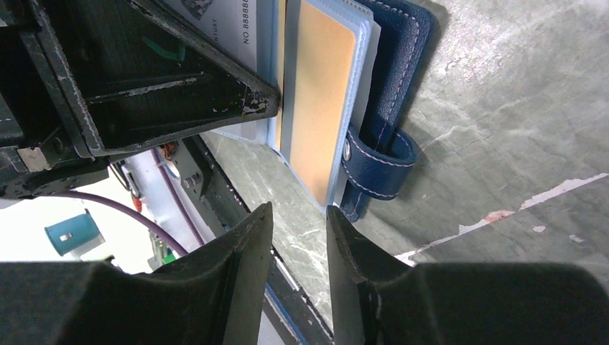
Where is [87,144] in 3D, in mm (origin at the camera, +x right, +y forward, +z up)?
(-90, 124, 11)

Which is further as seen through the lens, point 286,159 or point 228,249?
point 286,159

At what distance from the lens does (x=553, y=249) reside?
9.7 cm

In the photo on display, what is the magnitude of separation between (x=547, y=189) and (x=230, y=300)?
0.09 metres

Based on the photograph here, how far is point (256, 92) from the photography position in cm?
15.0

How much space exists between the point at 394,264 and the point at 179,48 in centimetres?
11.8

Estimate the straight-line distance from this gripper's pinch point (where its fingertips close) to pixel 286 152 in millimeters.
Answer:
40

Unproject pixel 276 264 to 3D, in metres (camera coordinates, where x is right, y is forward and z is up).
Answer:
(-0.030, 0.279, -0.084)

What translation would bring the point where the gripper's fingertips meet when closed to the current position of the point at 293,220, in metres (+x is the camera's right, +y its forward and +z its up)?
(-0.006, 0.071, -0.016)

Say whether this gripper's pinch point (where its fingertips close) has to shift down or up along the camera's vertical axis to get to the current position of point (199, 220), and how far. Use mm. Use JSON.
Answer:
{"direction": "down", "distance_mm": 48}

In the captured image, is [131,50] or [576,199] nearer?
[576,199]

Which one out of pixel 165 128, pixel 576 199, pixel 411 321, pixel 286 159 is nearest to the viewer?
pixel 411 321

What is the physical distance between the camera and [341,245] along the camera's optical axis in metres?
0.09

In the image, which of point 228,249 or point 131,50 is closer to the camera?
point 228,249

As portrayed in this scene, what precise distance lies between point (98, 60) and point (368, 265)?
126 millimetres

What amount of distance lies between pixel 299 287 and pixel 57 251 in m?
2.66

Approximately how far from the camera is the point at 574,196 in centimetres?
8.8

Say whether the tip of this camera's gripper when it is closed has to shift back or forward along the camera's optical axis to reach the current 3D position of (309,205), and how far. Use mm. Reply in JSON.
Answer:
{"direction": "forward", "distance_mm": 48}

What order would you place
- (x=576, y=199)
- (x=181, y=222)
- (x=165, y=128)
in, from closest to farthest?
(x=576, y=199) → (x=165, y=128) → (x=181, y=222)

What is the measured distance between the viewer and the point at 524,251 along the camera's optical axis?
105mm

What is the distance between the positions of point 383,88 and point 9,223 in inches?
114.49

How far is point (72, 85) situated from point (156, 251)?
2.580 ft

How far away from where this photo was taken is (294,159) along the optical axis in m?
0.17

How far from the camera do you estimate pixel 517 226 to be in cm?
10.3

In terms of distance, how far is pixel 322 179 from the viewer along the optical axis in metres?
0.15

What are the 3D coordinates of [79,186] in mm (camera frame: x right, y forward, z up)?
(-214, 286, -14)

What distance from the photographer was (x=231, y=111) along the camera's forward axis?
151mm
